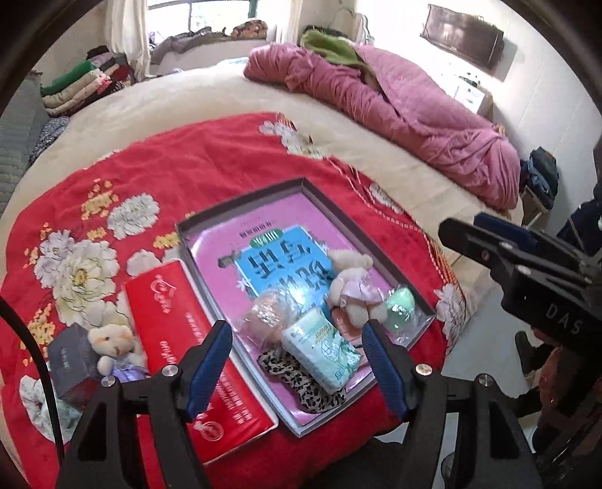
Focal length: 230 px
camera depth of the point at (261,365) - 227 mm
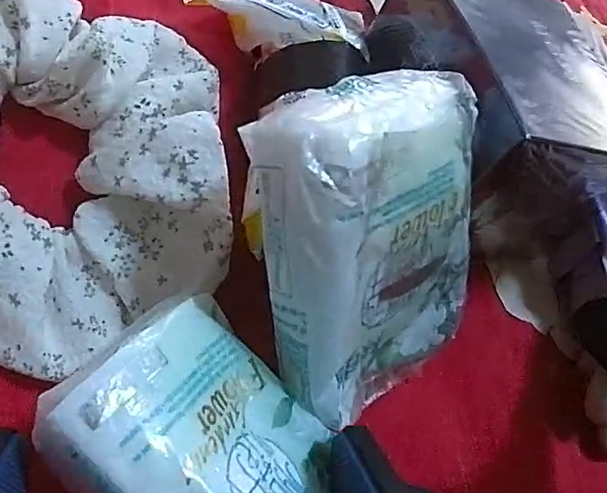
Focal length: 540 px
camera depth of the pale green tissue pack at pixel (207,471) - 91 mm
